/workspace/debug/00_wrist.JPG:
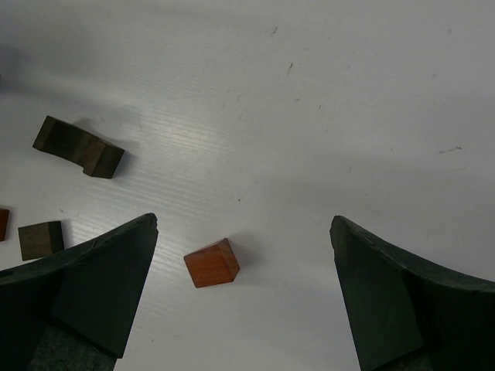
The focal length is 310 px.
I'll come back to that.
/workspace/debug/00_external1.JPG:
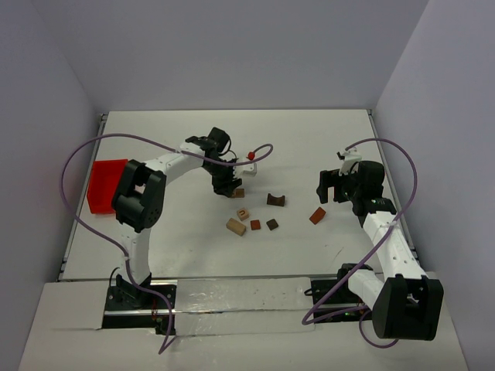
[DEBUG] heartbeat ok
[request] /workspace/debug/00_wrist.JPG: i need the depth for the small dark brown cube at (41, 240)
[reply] Approx. 25.9 centimeters.
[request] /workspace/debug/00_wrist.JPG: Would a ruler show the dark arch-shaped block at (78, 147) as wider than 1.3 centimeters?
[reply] Yes.
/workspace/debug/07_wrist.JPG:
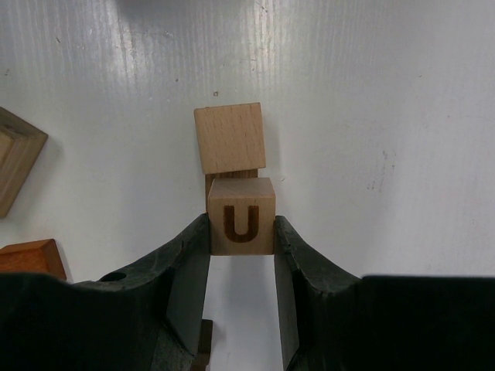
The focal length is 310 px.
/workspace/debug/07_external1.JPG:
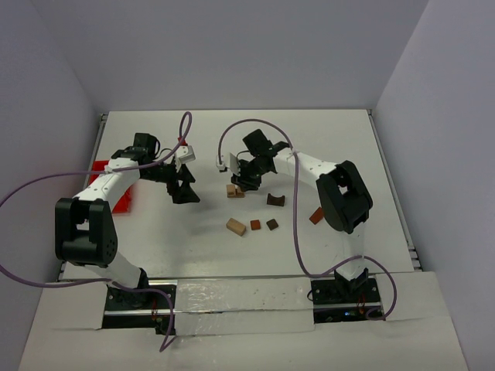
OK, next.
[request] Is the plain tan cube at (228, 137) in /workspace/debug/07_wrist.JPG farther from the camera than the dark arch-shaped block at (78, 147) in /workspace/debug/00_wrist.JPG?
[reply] No.
